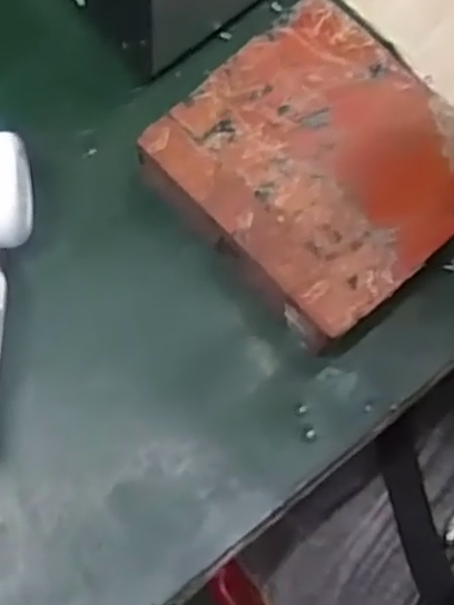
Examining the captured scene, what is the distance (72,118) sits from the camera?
1.522ft

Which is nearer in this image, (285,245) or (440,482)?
(285,245)

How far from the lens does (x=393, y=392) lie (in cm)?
42.1

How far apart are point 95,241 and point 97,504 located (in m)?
0.138

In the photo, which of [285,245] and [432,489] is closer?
[285,245]

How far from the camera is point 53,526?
0.389 meters

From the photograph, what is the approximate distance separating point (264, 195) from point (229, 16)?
0.422 ft

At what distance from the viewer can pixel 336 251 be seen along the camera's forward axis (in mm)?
399

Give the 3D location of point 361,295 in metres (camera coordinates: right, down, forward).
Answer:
(0.062, -0.003, 0.392)

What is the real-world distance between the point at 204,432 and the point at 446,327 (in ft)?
0.456

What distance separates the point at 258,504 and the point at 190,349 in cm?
8.7

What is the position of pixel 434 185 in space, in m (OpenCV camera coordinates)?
(0.101, -0.057, 0.415)

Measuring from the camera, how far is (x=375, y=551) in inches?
20.73

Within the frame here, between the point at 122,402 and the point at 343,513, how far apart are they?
20.4 centimetres

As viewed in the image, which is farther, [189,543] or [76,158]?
[76,158]

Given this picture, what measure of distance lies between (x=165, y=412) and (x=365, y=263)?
124 millimetres

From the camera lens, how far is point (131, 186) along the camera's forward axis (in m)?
0.436

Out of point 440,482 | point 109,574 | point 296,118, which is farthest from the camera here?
point 440,482

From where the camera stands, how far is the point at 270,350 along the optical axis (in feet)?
1.397

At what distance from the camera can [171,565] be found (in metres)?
0.384

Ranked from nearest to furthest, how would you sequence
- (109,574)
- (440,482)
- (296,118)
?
1. (109,574)
2. (296,118)
3. (440,482)

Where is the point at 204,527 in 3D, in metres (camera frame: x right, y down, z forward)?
(-0.011, 0.111, 0.390)

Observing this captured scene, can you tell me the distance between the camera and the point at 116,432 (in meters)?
0.409
